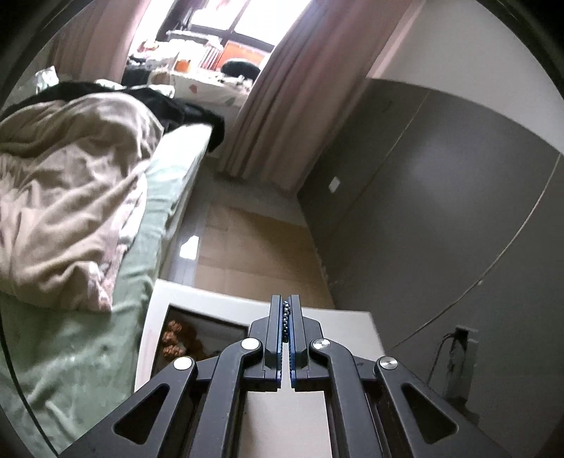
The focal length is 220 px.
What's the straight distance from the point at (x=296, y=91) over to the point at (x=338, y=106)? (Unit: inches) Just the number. 11.9
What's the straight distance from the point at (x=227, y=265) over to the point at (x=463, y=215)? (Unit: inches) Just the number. 38.5
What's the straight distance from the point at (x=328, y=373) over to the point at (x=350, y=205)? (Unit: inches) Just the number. 45.6
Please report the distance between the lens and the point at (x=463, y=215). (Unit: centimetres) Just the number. 54.8
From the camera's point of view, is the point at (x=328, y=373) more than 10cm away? No.
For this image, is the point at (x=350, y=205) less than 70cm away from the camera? No.
